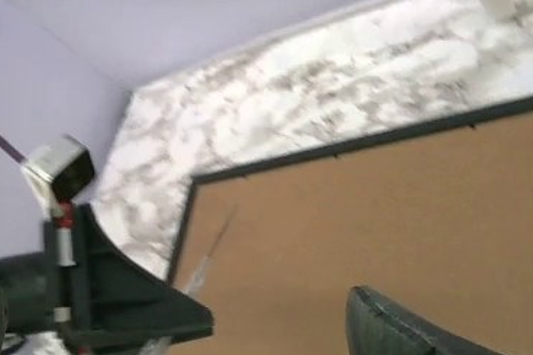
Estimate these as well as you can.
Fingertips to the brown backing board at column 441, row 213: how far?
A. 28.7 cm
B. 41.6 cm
B
